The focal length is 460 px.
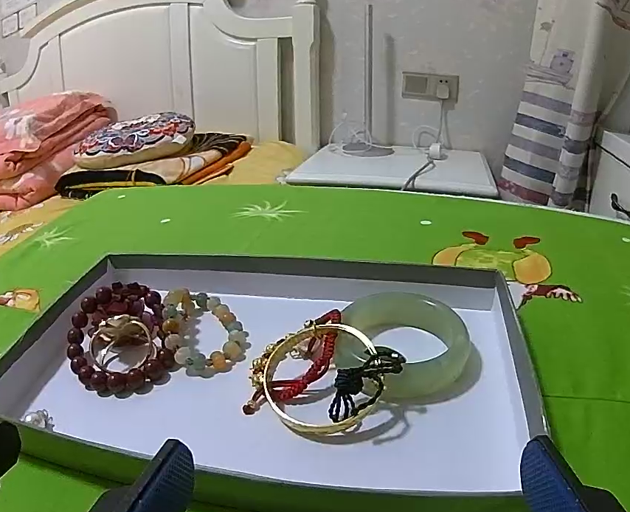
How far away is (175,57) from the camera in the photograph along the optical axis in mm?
1428

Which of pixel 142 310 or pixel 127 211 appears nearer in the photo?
pixel 142 310

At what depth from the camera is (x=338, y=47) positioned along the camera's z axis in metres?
1.32

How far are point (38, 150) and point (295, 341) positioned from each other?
134.2 centimetres

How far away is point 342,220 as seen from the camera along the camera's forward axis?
0.44 m

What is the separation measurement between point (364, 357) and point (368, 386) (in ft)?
0.05

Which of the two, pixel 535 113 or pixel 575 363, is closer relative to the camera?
pixel 575 363

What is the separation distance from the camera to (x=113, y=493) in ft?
0.27

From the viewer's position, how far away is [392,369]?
8.03 inches

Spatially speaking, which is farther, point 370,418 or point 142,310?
point 142,310

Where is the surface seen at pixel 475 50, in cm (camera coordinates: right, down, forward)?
(46.1, -63.8, 122.0)

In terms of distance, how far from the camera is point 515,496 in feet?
0.43

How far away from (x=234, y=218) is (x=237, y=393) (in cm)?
26.0

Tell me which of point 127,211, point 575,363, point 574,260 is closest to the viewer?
point 575,363

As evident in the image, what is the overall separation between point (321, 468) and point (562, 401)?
13.4 cm

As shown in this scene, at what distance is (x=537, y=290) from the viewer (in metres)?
0.31

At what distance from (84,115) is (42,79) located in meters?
0.45

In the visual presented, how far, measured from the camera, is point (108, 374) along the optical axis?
0.765ft

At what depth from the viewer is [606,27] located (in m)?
0.64

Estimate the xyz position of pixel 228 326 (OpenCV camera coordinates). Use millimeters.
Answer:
(-54, 42, 275)

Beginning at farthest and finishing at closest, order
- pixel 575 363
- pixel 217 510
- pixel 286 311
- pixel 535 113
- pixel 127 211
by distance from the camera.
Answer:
pixel 535 113, pixel 127 211, pixel 286 311, pixel 575 363, pixel 217 510

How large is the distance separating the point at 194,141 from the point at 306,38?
0.46 metres

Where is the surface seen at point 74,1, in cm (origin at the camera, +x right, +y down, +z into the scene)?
(-93.0, -100.6, 137.4)
